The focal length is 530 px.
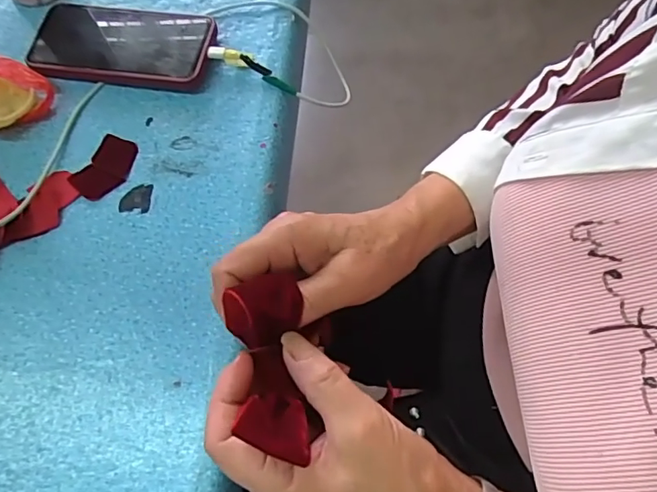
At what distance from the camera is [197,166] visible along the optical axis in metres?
0.436

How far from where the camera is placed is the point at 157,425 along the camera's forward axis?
35.9 centimetres

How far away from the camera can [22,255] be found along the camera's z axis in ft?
1.342

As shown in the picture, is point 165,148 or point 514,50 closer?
point 165,148

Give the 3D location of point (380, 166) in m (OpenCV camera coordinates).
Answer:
(0.122, -0.186, 1.243)

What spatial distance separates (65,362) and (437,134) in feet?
3.468

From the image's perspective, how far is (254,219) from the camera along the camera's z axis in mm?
417

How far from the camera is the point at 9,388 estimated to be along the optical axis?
365 mm

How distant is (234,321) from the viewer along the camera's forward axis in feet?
0.895

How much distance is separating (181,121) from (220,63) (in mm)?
64

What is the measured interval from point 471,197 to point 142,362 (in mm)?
255

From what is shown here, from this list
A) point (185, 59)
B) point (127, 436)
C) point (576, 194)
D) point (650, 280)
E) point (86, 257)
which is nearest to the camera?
point (650, 280)

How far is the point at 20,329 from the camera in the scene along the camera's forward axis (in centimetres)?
38.3

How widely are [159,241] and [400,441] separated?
9.82 inches

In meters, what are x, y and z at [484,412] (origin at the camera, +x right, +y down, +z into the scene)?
(0.112, 0.120, 0.382)

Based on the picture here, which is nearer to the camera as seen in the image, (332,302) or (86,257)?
(332,302)

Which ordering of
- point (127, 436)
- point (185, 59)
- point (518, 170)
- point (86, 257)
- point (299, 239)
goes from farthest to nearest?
point (185, 59) > point (86, 257) > point (127, 436) > point (299, 239) > point (518, 170)

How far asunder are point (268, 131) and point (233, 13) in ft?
0.460

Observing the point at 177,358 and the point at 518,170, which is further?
the point at 177,358

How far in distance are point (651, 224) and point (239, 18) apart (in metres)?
0.410

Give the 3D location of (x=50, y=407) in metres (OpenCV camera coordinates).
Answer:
(-0.192, 0.111, 0.362)

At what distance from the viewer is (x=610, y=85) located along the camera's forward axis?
0.225 meters

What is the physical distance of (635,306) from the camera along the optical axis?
0.210 meters
